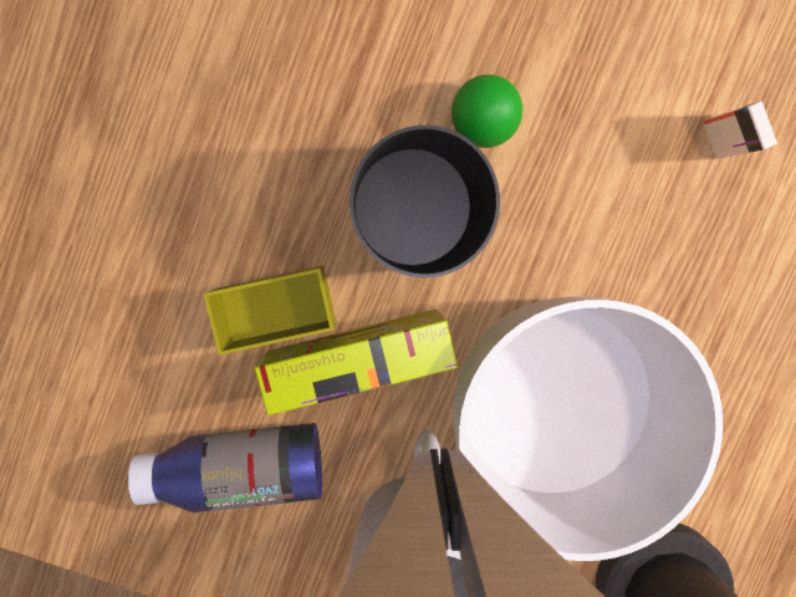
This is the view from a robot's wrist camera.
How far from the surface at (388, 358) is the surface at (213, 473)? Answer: about 124mm
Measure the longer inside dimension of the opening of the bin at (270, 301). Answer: about 65mm
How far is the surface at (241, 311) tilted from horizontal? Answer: about 0°
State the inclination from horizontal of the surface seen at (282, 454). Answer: about 34°
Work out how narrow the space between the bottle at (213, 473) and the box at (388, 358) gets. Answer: about 17mm
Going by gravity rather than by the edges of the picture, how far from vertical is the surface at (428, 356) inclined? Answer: about 90°
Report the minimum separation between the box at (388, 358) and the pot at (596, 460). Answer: about 6mm
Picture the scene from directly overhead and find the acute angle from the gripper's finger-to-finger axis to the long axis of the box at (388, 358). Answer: about 13°
